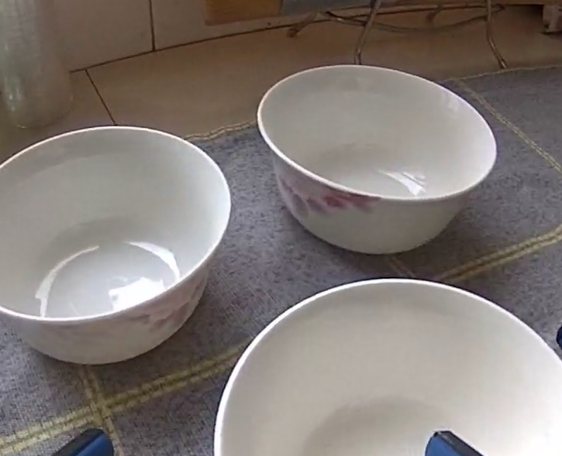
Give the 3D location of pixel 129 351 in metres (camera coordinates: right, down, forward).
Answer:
(-0.055, 0.044, 0.200)

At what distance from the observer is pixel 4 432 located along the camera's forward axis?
18.9cm

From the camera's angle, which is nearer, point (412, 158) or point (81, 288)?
point (81, 288)

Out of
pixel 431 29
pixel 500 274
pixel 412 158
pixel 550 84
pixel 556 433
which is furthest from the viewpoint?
pixel 431 29

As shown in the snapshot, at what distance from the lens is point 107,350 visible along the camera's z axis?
194 mm

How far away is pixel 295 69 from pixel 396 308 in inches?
10.47

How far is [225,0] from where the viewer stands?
0.326 m

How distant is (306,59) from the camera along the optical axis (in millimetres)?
418

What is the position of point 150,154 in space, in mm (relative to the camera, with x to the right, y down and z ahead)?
(-56, -33, 244)

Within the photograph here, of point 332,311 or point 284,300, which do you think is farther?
point 284,300

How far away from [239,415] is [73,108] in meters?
0.276

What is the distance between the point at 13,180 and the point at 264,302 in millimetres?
120

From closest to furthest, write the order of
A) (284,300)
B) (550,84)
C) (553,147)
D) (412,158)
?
(284,300) → (412,158) → (553,147) → (550,84)

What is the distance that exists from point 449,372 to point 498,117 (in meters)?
0.248

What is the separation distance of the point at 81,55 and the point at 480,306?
34.1 centimetres

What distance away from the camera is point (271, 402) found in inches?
6.54

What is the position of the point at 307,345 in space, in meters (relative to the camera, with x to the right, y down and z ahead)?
(0.008, 0.036, 0.174)

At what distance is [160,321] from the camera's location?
195 millimetres

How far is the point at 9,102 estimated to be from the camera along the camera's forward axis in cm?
33.3

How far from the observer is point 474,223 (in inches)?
11.38

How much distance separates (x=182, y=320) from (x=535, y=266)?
175 mm

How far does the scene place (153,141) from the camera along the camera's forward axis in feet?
0.796
